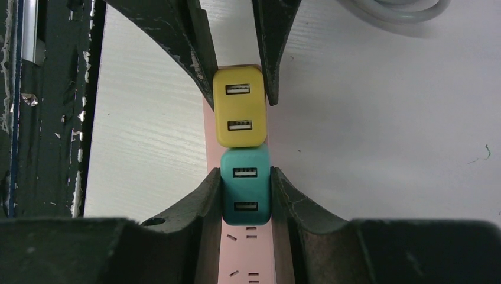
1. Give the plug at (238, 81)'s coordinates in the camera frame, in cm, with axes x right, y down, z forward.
(-0.5, -3.0, 12.5)
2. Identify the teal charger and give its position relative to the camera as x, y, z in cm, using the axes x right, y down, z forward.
(-0.2, 1.1, 12.9)
